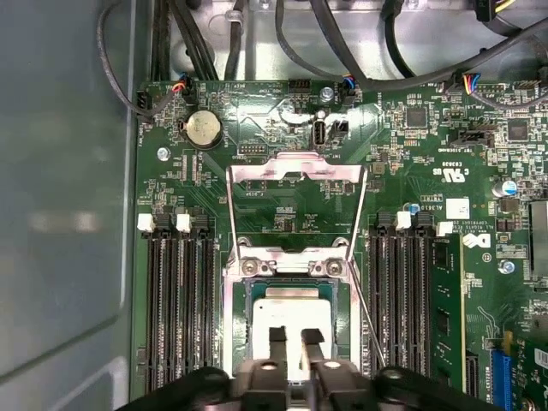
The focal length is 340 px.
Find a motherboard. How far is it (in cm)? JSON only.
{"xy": [280, 188], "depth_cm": 19.4}
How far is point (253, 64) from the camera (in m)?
0.215
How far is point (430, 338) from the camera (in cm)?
18.2
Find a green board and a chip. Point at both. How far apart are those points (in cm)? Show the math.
Green board: pixel (413, 137), depth ≈ 19.5 cm
Chip: pixel (518, 130), depth ≈ 19.3 cm
Gap in the image plane ≈ 6.0 cm
Depth gap = 19.5 − 19.3 = 0.2 cm
Distance = √(gap in the image plane² + depth gap²) = √(6.0² + 0.2²) = 6.0 cm
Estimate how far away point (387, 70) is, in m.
0.210
